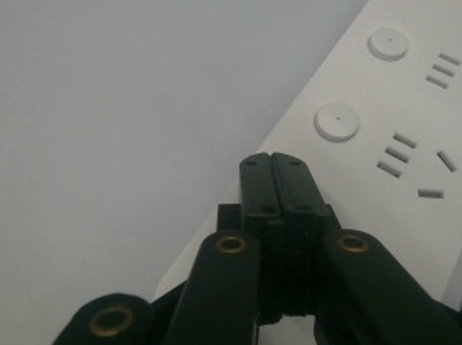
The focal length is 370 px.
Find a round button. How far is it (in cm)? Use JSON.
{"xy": [336, 123], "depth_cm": 12.2}
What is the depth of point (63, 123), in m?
0.16
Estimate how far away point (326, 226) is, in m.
0.07
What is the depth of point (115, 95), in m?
0.17
